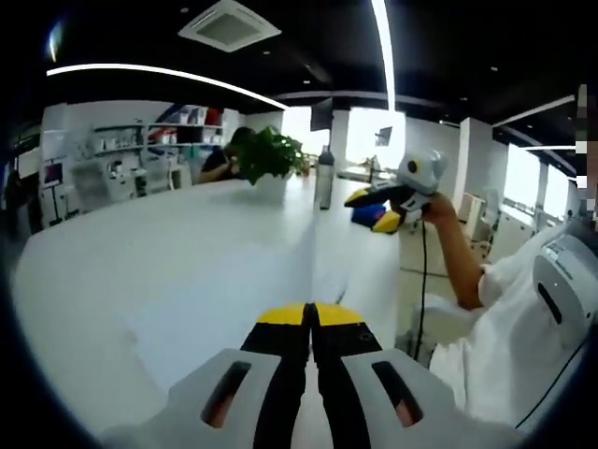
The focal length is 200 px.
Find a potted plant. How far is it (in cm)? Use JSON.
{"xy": [268, 156], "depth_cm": 76.0}
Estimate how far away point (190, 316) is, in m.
0.22
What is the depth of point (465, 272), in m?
0.34
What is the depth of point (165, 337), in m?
0.17
